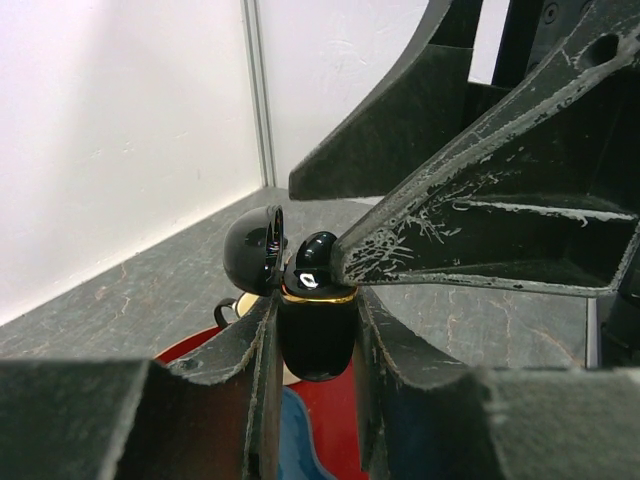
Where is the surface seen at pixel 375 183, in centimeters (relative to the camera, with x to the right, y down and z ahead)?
(2.1, -2.5, 16.8)

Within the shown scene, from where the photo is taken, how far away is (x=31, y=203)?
0.579 metres

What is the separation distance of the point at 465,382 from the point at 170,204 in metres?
0.833

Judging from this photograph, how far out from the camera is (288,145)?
0.966 m

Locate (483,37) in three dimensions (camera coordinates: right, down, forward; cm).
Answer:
(26.9, -34.8, 66.2)

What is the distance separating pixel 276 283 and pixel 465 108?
111mm

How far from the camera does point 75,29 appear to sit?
22.90 inches

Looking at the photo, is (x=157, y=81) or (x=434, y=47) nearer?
(x=434, y=47)

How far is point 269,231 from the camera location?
11.1 cm

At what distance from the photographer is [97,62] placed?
2.027 ft

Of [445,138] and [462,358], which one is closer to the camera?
[445,138]

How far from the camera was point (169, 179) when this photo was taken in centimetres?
78.2

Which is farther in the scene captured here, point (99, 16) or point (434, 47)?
point (99, 16)

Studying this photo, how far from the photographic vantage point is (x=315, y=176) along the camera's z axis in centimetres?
16.2

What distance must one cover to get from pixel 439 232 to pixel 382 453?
0.056m

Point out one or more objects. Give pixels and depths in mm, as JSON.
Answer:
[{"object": "earbud", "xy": [313, 263], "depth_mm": 121}, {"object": "charging case", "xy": [315, 345], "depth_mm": 113}]

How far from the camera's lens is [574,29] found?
3.64 inches
